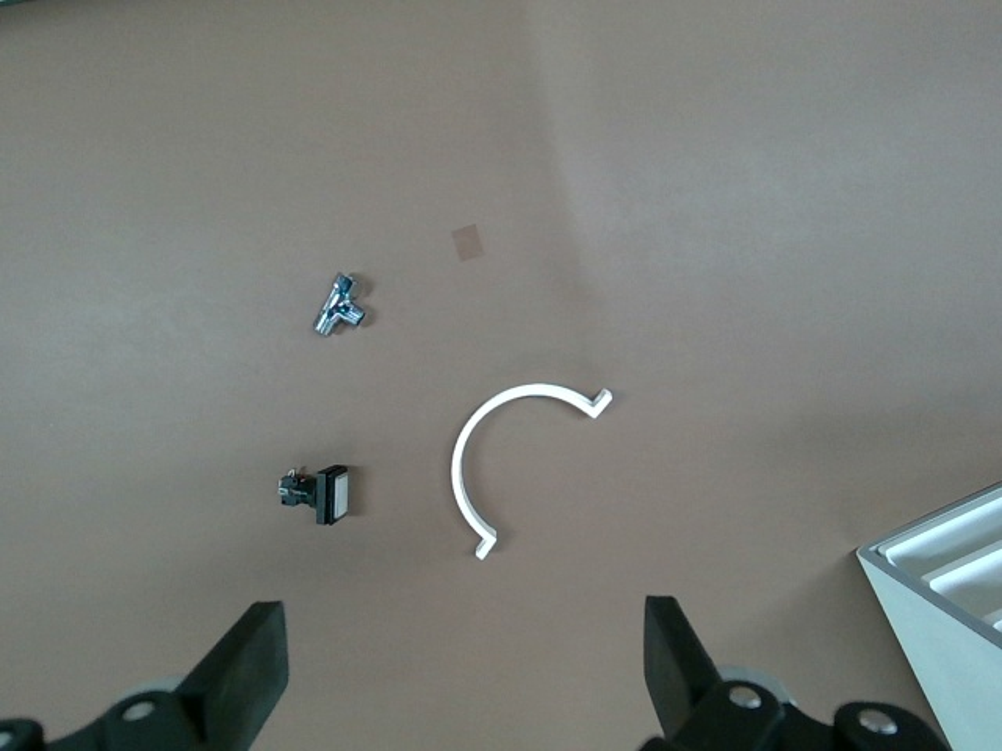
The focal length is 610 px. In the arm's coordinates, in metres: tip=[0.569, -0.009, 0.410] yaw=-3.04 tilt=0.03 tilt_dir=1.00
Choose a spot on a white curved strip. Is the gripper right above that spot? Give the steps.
White curved strip: pixel (461, 459)
Spot straight below the gripper: (504, 399)
Gap right in the image: about -0.043 m
Gap up in the image: about -0.057 m
Image right, in the arm's axes = (cos(yaw), sin(yaw)) = (cos(-3.04), sin(-3.04)) = (-0.995, -0.101)
Image up, in the arm's axes = (-sin(yaw), cos(yaw)) = (0.101, -0.995)
Move = gap right * image right + gap up * image up = -0.043 * (-0.995, -0.101) + (-0.057) * (0.101, -0.995) = (0.037, 0.061) m
Goal = tip + move = (0.569, -0.009) + (0.037, 0.061) = (0.606, 0.052) m
Distance to move = sqrt(0.037^2 + 0.061^2) = 0.071 m
Lined up (within 0.02 m)? 0.071 >= 0.02, so no
